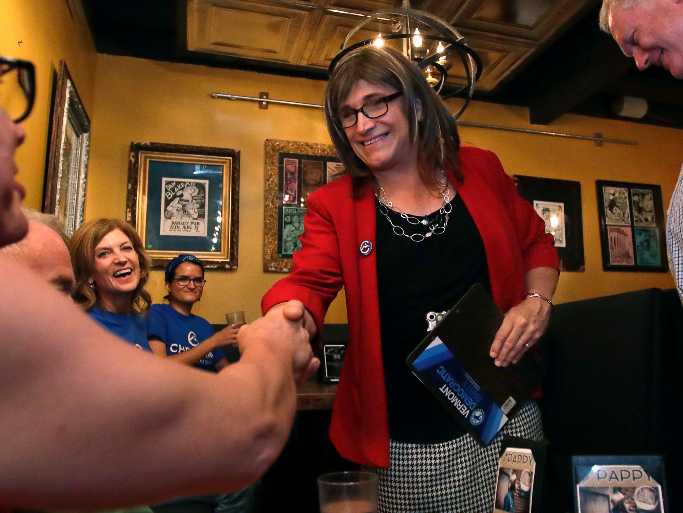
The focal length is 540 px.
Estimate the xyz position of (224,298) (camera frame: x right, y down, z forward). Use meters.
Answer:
(-0.89, 0.32, 4.10)

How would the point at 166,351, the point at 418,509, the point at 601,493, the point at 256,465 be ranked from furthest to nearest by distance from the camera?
the point at 166,351 > the point at 418,509 > the point at 601,493 > the point at 256,465

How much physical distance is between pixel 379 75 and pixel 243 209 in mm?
2985

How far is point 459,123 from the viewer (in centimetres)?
480

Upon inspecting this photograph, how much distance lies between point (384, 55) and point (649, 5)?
0.70 meters

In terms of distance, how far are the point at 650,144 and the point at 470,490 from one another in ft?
17.8

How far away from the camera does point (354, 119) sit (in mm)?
1408

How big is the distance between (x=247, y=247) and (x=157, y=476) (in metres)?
3.88

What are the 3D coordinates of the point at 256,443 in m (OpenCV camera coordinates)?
(-0.07, 0.16, 0.45)

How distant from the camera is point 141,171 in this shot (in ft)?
13.2

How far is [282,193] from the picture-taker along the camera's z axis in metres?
4.31

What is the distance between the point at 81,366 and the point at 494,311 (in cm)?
97

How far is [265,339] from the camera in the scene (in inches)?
24.1

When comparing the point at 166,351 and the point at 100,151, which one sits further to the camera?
the point at 100,151

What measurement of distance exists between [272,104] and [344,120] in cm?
318

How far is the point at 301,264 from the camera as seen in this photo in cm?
124

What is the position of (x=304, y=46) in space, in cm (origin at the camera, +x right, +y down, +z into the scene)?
(-28, -158, 408)

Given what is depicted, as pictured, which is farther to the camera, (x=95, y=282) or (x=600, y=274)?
(x=600, y=274)

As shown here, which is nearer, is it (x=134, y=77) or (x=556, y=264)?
(x=556, y=264)

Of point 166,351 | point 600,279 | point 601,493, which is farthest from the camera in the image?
point 600,279

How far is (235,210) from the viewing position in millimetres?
4157

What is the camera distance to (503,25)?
3830 mm

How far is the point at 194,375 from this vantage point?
423 mm
